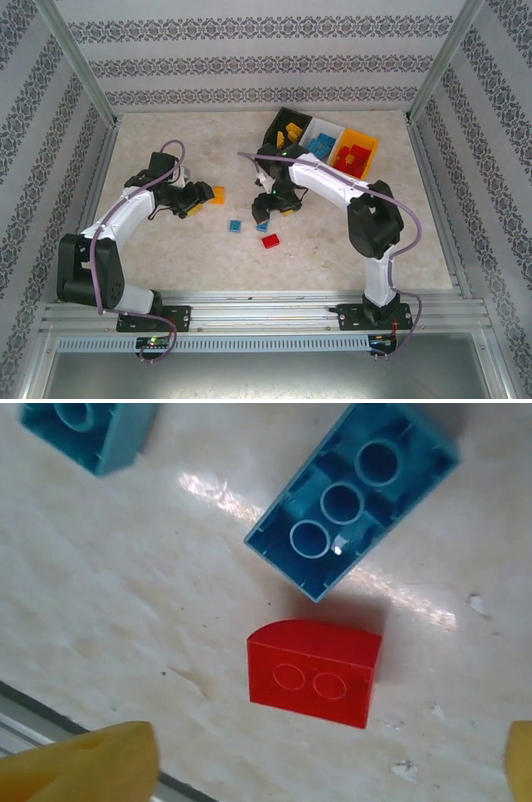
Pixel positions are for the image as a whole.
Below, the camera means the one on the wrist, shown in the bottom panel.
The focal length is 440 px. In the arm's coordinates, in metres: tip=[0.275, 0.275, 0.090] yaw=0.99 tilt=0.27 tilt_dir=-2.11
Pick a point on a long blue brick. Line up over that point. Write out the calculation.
Long blue brick: at (352, 486)
Going straight down, the gripper lands at: (388, 583)
Error right in the picture ≈ -0.008 m
Error up in the picture ≈ 0.041 m
Picture right, in the arm's axes = (cos(yaw), sin(yaw)) = (cos(0.99), sin(0.99)) = (0.549, 0.836)
Picture up, in the arm's axes = (-sin(yaw), cos(yaw)) = (-0.836, 0.549)
Move = error right × picture right + error up × picture up = -0.008 × (0.549, 0.836) + 0.041 × (-0.836, 0.549) = (-0.039, 0.016) m
Goal = tip + move = (0.275, 0.275) + (-0.039, 0.016) = (0.236, 0.291) m
Distance to move = √((-0.039)² + 0.016²) = 0.042 m
Already lined up (within 0.02 m)? 0.042 ≥ 0.02, so no
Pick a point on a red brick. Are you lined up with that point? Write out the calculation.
Red brick: at (315, 674)
Going straight down, the gripper lands at: (388, 583)
Error right in the picture ≈ -0.022 m
Error up in the picture ≈ -0.031 m
Picture right, in the arm's axes = (cos(yaw), sin(yaw)) = (cos(0.99), sin(0.99)) = (0.549, 0.836)
Picture up, in the arm's axes = (-sin(yaw), cos(yaw)) = (-0.836, 0.549)
Move = error right × picture right + error up × picture up = -0.022 × (0.549, 0.836) + (-0.031) × (-0.836, 0.549) = (0.014, -0.035) m
Goal = tip + move = (0.275, 0.275) + (0.014, -0.035) = (0.289, 0.240) m
Distance to move = √(0.014² + (-0.035)²) = 0.038 m
Lined up (within 0.02 m)? 0.038 ≥ 0.02, so no
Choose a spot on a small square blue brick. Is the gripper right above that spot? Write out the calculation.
Small square blue brick: at (86, 403)
Going straight down, the gripper lands at: (388, 583)
Error right in the picture ≈ -0.093 m
Error up in the picture ≈ 0.063 m
Picture right, in the arm's axes = (cos(yaw), sin(yaw)) = (cos(0.99), sin(0.99)) = (0.549, 0.836)
Picture up, in the arm's axes = (-sin(yaw), cos(yaw)) = (-0.836, 0.549)
Move = error right × picture right + error up × picture up = -0.093 × (0.549, 0.836) + 0.063 × (-0.836, 0.549) = (-0.104, -0.043) m
Goal = tip + move = (0.275, 0.275) + (-0.104, -0.043) = (0.171, 0.232) m
Distance to move = √((-0.104)² + (-0.043)²) = 0.113 m
Lined up (within 0.02 m)? 0.113 ≥ 0.02, so no
